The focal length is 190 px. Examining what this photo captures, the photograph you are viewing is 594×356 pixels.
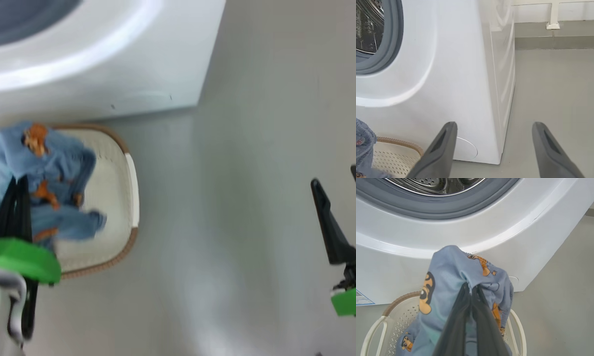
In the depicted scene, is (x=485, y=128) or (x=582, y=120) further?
(x=582, y=120)

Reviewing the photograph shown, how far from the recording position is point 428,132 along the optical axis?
460 mm

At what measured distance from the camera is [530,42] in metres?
0.97

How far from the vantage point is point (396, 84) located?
0.41 metres

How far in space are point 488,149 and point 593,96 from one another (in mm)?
458

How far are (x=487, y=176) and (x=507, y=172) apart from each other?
0.05 meters

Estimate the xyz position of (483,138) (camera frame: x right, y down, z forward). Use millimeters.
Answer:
(19, 110, 418)

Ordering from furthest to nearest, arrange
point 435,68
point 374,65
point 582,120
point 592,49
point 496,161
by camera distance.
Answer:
point 592,49
point 582,120
point 496,161
point 374,65
point 435,68

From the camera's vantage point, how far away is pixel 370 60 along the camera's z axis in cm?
38.4

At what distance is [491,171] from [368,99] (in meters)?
0.35

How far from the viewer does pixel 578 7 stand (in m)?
1.01

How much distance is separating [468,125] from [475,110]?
0.171 ft

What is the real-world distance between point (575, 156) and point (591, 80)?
0.38m

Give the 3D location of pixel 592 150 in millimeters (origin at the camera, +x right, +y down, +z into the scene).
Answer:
(314, 166, 486)

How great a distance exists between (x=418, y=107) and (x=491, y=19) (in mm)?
234

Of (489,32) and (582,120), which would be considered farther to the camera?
(582,120)

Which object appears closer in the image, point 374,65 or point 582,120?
point 374,65

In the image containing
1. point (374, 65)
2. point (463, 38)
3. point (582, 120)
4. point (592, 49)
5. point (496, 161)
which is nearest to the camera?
point (463, 38)

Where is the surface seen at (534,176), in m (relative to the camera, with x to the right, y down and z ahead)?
(0.146, 0.217, 0.457)

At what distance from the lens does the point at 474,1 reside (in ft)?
0.82

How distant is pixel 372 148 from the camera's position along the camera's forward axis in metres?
0.33

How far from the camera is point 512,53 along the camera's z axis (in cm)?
63.1

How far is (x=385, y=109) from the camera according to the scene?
44.3cm
